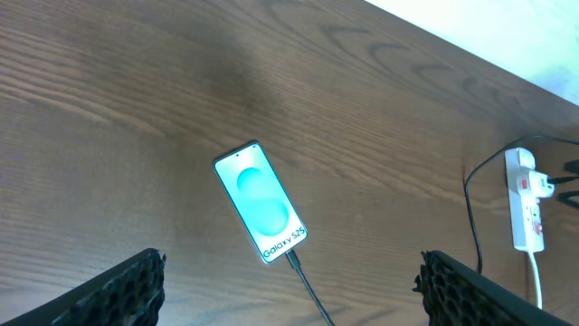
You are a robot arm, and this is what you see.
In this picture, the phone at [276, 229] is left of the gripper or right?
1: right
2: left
2: left
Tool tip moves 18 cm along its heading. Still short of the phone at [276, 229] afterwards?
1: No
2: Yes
2: Yes
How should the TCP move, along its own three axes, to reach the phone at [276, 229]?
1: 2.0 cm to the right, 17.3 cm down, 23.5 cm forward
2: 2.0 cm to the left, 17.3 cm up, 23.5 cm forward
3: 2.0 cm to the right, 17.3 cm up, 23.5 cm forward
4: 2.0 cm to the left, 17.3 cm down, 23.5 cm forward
4: 2.0 cm to the left, 17.3 cm down, 23.5 cm forward
